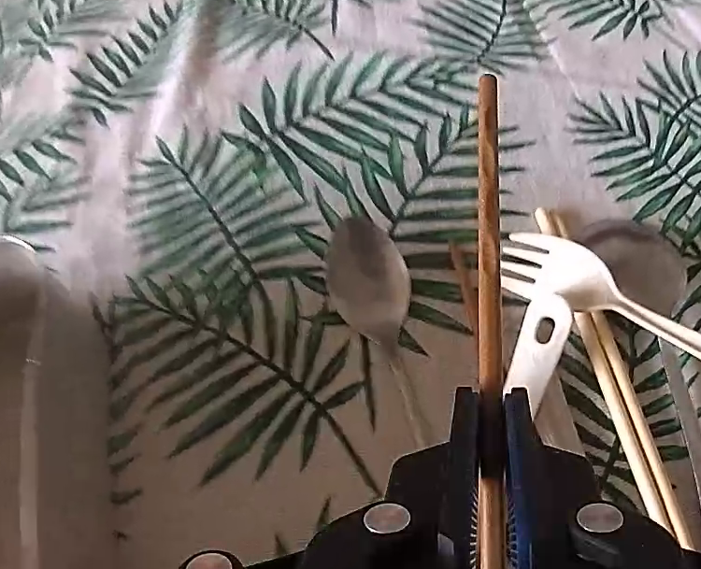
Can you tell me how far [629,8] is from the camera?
11.70 inches

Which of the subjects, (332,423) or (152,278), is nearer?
(332,423)

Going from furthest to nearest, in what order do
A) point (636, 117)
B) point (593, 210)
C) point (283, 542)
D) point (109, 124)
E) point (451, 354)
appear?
point (109, 124), point (636, 117), point (593, 210), point (451, 354), point (283, 542)

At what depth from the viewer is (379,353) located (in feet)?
0.663

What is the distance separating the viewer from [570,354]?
19.4 cm

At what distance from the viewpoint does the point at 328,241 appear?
0.744 ft

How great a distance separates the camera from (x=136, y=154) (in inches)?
10.29

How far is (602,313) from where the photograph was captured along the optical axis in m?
0.196

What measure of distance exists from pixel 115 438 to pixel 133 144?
0.142 metres

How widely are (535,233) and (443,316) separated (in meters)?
0.053

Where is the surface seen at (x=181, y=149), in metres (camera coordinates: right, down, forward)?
(-0.081, -0.061, 0.258)

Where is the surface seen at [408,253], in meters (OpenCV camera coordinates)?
(0.022, -0.012, 0.221)

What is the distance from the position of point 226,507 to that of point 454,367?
9.3 cm

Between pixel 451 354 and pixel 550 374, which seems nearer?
pixel 550 374

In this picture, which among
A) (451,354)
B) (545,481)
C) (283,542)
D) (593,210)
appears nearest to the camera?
(545,481)

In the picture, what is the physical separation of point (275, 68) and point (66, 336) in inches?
6.90

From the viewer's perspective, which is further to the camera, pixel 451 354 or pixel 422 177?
pixel 422 177

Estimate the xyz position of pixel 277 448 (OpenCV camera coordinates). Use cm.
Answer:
(-2.6, 5.4, 18.9)

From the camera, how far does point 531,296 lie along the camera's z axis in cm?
19.5

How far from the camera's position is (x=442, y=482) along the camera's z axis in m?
0.091

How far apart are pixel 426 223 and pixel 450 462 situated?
144mm

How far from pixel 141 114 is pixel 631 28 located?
0.920 feet

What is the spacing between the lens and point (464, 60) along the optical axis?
27.6 centimetres
